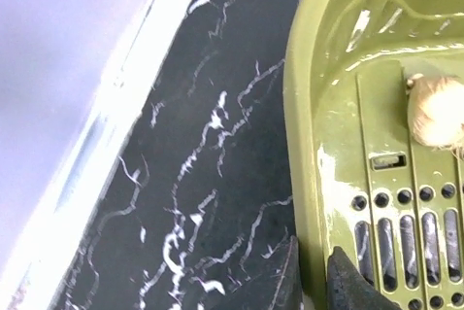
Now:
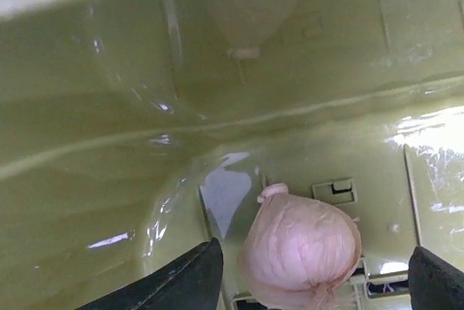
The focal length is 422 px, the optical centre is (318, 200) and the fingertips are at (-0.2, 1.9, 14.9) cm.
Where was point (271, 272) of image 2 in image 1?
[436, 112]
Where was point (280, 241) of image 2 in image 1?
[444, 92]
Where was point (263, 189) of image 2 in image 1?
[409, 77]
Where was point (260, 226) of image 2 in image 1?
[426, 86]
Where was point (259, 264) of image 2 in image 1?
[423, 112]
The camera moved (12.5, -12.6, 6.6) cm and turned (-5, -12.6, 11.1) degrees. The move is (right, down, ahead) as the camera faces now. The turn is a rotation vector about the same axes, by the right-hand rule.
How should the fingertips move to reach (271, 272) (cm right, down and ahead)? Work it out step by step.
Same point in image 1: (436, 112)
Lens distortion: small
With the camera's turn undone = (436, 112) rotated by (5, 12.6, -11.1) degrees = (522, 30)
Disparity in x = 522 - 271 = 251 px
Pixels from centre = 522 - 318 = 204 px
Depth = (focal length * move right - pixels from centre * move ahead) / disparity = (422 * 12.5 - 204 * 6.6) / 251 = (5275 - 1346.4) / 251 = 3928.6 / 251 = 15.7 cm
Right of the camera = (x - centre x) * depth / focal length = (271 - 318) * 15.7 / 422 = -1.7 cm
Down from the camera = (y - centre y) * depth / focal length = (272 - 200) * 15.7 / 422 = 2.7 cm
From the fingertips = (right, down, depth) - fingertips = (-1.7, 2.7, 15.7) - (-0.2, 1.9, 14.9) = (-1.5, 0.8, 0.8) cm
Between the fingers? maybe
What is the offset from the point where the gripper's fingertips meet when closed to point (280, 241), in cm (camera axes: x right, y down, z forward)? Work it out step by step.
Same point in image 1: (444, 92)
Lens distortion: small
With the camera's turn undone = (444, 92) rotated by (5, 12.6, -11.1) degrees = (528, 5)
Disparity in x = 528 - 280 = 248 px
Pixels from centre = 528 - 318 = 210 px
Depth = (focal length * move right - pixels from centre * move ahead) / disparity = (422 * 12.5 - 210 * 6.6) / 248 = (5275 - 1386) / 248 = 3889 / 248 = 15.7 cm
Right of the camera = (x - centre x) * depth / focal length = (280 - 318) * 15.7 / 422 = -1.4 cm
Down from the camera = (y - centre y) * depth / focal length = (241 - 200) * 15.7 / 422 = 1.5 cm
From the fingertips = (right, down, depth) - fingertips = (-1.4, 1.5, 15.7) - (-0.2, 1.9, 14.9) = (-1.2, -0.4, 0.8) cm
Between the fingers? maybe
